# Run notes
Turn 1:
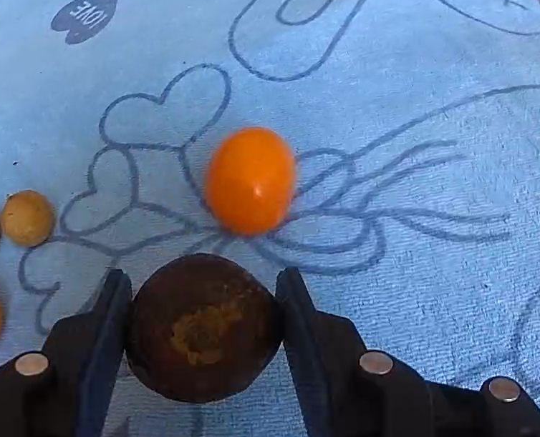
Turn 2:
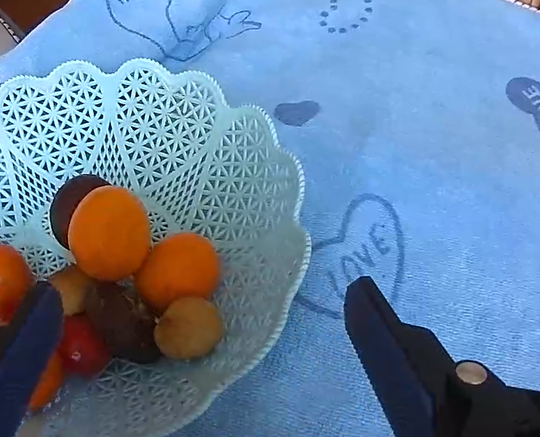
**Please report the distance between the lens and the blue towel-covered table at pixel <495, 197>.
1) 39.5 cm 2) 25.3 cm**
2) 25.3 cm

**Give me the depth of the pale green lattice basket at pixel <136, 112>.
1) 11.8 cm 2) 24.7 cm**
2) 24.7 cm

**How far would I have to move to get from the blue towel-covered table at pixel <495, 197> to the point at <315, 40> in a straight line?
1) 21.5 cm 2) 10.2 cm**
1) 21.5 cm

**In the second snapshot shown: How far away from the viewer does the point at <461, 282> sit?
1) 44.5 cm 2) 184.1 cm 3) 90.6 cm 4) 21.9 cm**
4) 21.9 cm

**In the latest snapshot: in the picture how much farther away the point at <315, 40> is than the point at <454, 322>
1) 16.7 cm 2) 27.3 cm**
1) 16.7 cm

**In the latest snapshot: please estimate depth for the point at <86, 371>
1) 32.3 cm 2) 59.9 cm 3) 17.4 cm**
3) 17.4 cm

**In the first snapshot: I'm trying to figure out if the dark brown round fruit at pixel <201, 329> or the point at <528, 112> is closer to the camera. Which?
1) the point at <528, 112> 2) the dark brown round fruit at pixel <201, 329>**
2) the dark brown round fruit at pixel <201, 329>

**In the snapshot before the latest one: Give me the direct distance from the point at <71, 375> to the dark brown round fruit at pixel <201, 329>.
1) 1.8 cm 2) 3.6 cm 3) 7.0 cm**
2) 3.6 cm

